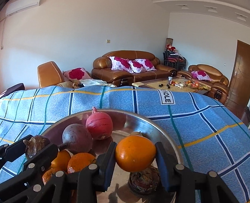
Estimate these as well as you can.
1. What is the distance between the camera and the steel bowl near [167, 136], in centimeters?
16.9 centimeters
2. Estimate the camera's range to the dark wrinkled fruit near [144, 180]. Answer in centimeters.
11.4 centimeters
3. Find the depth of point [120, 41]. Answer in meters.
2.734 meters
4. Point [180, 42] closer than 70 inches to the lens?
no
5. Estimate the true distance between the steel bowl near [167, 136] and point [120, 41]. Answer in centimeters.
306.0 centimeters
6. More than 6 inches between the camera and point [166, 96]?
yes
